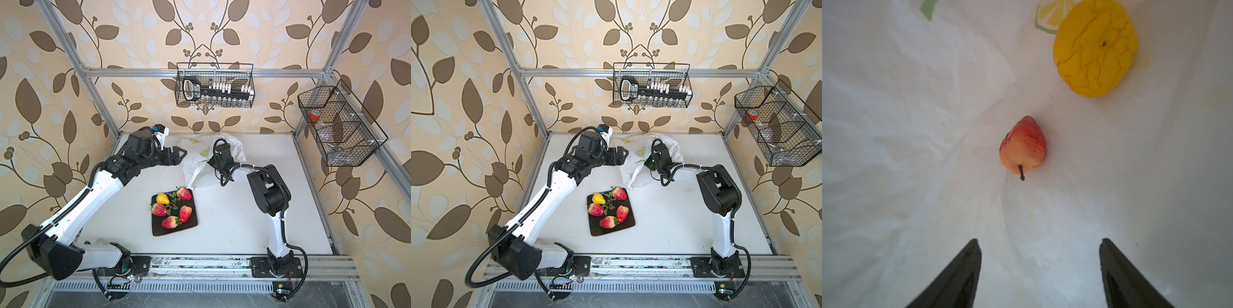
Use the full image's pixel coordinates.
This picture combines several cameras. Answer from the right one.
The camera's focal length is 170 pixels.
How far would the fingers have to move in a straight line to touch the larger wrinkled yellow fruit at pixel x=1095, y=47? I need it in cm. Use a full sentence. The larger wrinkled yellow fruit at pixel x=1095, y=47 is located 13.6cm from the end effector's fingertips.
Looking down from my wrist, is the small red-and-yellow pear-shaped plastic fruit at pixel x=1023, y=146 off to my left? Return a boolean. true
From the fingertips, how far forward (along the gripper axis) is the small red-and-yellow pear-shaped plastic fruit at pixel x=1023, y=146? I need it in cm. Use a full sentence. The along-axis distance from the fingertips to the small red-and-yellow pear-shaped plastic fruit at pixel x=1023, y=146 works out to 10.4cm.
